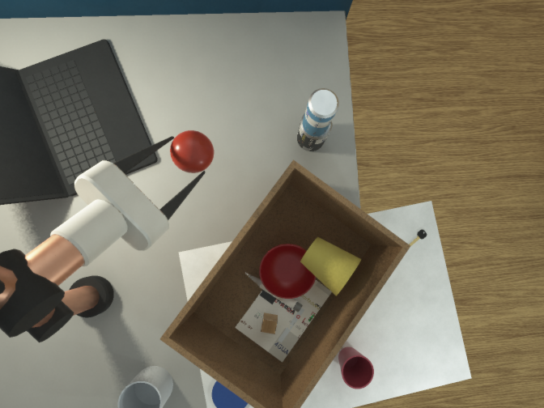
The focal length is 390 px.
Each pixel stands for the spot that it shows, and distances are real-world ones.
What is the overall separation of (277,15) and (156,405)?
0.929 meters

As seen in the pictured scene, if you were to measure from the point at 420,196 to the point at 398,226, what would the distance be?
3.101 feet

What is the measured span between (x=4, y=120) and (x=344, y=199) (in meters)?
0.714

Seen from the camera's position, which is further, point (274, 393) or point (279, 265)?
point (279, 265)

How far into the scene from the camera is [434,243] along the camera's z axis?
89.7cm

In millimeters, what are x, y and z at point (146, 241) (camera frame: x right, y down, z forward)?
(-170, 51, 546)

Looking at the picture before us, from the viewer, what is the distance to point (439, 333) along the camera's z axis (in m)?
0.881

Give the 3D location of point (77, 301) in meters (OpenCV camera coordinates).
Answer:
(-0.365, 0.184, 0.762)

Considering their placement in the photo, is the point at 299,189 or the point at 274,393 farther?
the point at 299,189

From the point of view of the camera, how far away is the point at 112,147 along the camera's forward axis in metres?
0.902

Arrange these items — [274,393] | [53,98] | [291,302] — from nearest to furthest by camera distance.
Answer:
[274,393]
[291,302]
[53,98]

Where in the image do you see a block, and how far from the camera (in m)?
[269, 323], 0.828 m

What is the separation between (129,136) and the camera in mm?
904

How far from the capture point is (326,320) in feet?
2.688

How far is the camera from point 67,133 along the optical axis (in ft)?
2.965

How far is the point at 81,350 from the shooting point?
2.884ft

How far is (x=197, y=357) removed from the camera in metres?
0.666

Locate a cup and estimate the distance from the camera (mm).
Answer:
(329, 264), 736 mm

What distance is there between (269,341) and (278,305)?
0.260 ft

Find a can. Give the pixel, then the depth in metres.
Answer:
(320,112), 0.660 metres
